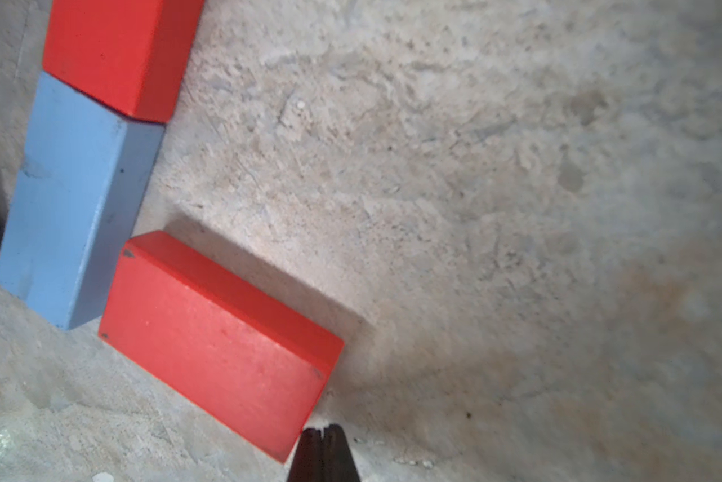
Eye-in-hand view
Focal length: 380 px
Q: Work out how far the blue block is from the camera's viewpoint. Round it.
A: 10 cm.
Q: What does the blue block measure lengthwise? Round it.
A: 6 cm.
